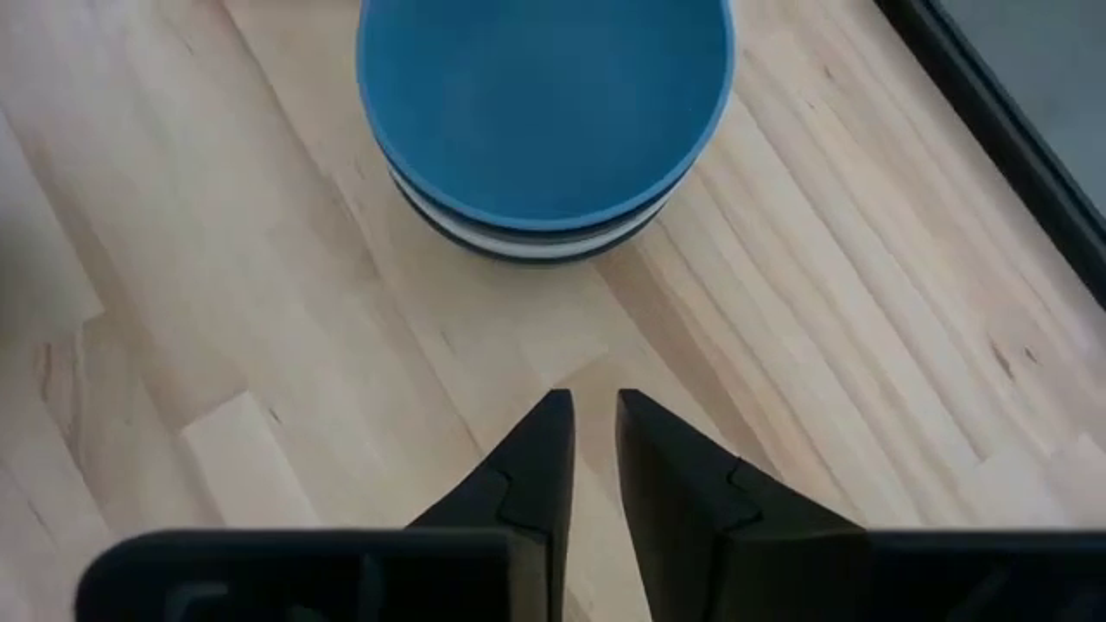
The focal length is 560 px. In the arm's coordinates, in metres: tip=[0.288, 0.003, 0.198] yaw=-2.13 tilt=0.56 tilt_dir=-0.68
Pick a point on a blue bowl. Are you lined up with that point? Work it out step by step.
Blue bowl: pixel (546, 101)
Where the gripper would land: (541, 421)
Error right in the picture ≈ -0.003 m
Error up in the picture ≈ 0.147 m
Picture right, in the arm's axes = (cos(yaw), sin(yaw)) = (cos(-2.13), sin(-2.13)) = (-0.531, -0.848)
Picture up, in the arm's axes = (-sin(yaw), cos(yaw)) = (0.848, -0.531)
Move = error right * picture right + error up * picture up = -0.003 * (-0.531, -0.848) + 0.147 * (0.848, -0.531) = (0.126, -0.076) m
Target = tip + move = (0.288, 0.003) + (0.126, -0.076) = (0.414, -0.073) m
Length of the move = sqrt(0.126^2 + (-0.076)^2) = 0.147 m
Lined up (within 0.02 m)? 0.147 >= 0.02, so no
